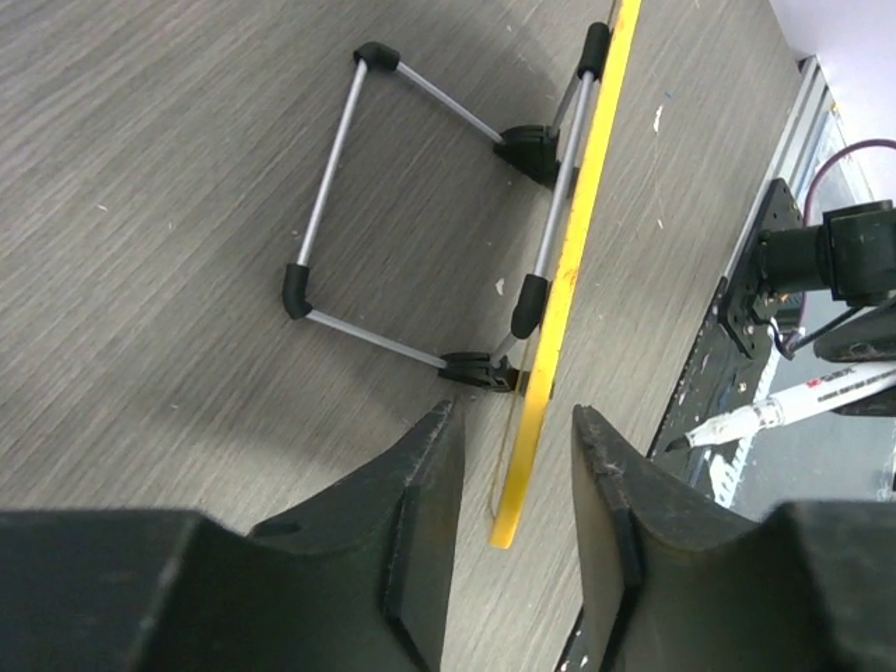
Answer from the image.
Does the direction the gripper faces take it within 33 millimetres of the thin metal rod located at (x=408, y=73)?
No.
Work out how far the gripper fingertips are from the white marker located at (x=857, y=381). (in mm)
107 millimetres.
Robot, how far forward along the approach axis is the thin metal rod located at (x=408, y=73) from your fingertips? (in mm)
250 millimetres.
